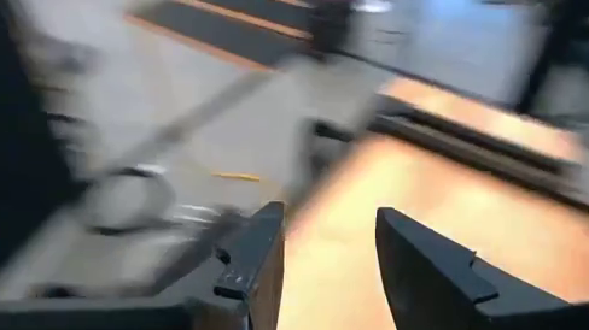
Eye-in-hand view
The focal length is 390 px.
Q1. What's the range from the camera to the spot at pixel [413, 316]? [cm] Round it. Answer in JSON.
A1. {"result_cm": 8}

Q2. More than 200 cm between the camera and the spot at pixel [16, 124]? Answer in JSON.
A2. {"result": false}

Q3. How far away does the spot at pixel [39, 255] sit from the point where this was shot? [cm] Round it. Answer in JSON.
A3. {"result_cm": 139}

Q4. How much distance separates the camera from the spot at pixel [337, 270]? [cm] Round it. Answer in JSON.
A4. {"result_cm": 43}

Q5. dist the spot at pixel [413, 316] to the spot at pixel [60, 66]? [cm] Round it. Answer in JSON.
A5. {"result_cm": 274}

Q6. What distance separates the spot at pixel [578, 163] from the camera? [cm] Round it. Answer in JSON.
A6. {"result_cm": 53}

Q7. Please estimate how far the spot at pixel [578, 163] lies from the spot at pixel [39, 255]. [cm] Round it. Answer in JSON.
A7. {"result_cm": 159}

